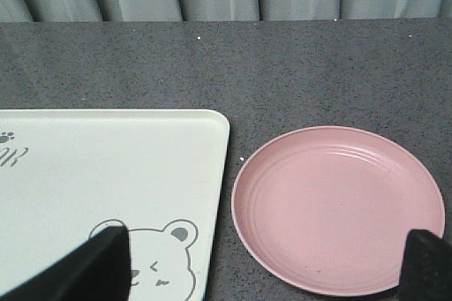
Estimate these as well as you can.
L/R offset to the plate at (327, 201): Right by 6.2 cm
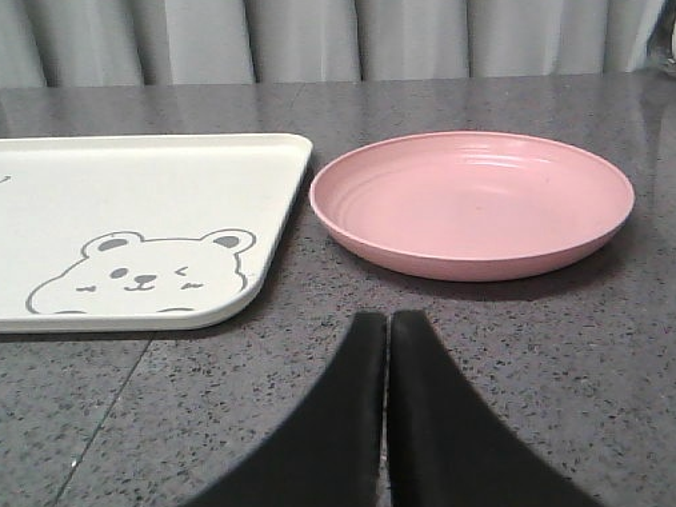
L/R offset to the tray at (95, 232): Left by 18.4 cm
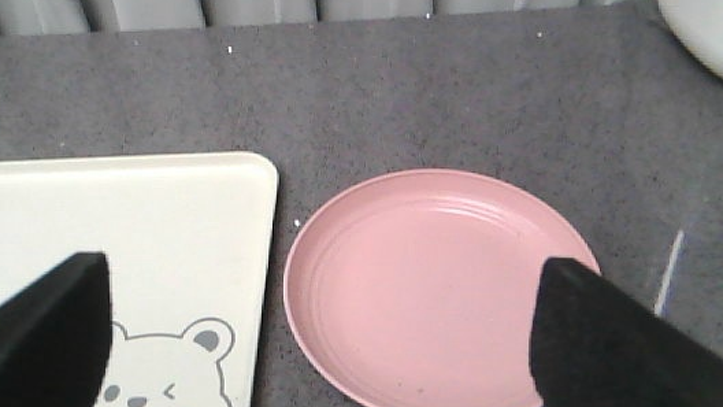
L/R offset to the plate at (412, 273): Right by 6.1 cm
